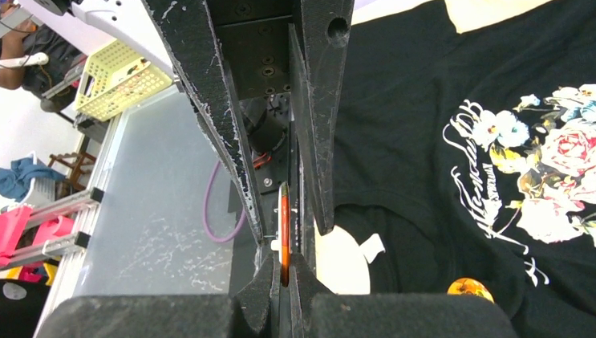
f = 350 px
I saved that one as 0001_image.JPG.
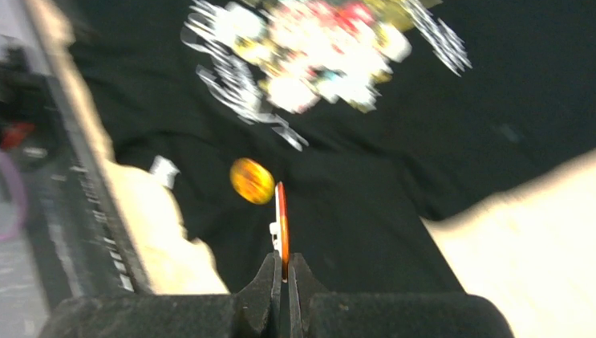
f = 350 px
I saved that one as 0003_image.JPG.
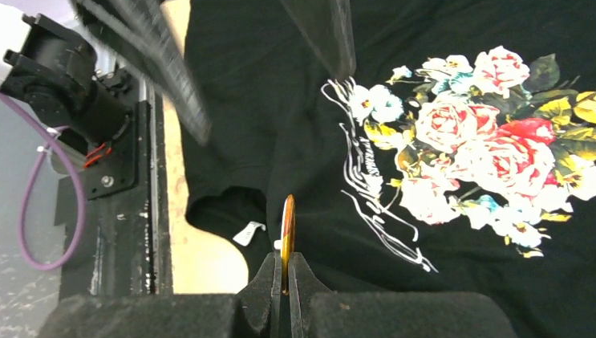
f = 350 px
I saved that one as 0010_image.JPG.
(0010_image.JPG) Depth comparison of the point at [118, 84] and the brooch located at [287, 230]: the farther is the point at [118, 84].
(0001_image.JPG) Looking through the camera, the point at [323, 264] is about 17.8 in away.
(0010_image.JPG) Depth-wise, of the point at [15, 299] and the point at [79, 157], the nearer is the point at [15, 299].
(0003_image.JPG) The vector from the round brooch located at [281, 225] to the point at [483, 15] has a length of 14.5 in.
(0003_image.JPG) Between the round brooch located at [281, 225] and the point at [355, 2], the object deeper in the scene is the point at [355, 2].
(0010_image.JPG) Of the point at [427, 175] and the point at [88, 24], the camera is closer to the point at [88, 24].
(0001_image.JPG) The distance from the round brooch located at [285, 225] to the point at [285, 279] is 0.8 in.
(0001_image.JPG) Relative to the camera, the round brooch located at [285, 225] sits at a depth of 5.2 in.
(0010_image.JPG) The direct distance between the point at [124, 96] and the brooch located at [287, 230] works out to 16.8 in.
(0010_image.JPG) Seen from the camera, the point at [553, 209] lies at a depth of 11.4 in.
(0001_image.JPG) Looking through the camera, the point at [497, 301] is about 1.3 in away.
